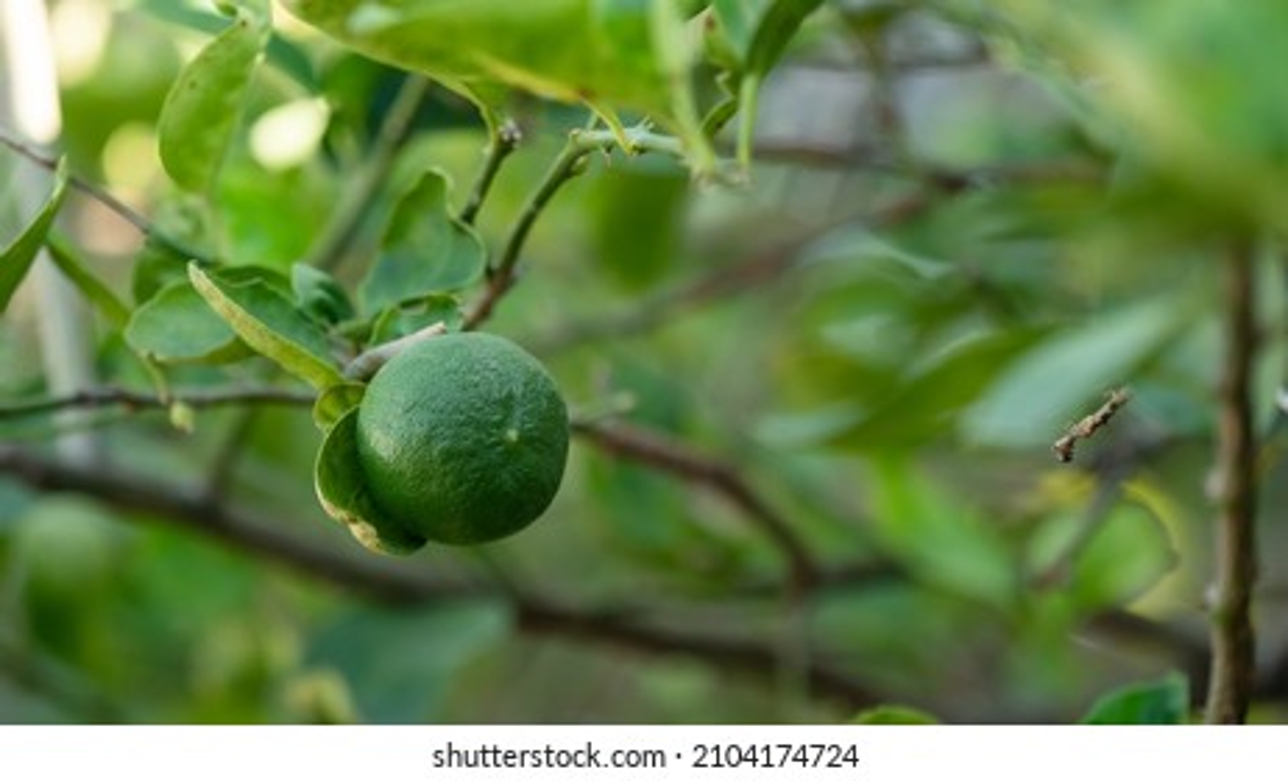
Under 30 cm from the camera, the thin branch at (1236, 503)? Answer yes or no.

No

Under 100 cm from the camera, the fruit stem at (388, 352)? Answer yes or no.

Yes

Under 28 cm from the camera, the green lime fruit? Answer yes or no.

No

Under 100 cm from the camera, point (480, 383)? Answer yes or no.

Yes

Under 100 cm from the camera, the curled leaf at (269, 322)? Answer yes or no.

Yes

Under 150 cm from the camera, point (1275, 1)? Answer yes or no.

Yes

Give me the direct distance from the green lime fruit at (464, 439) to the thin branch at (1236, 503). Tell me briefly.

Looks like 19.1 cm.

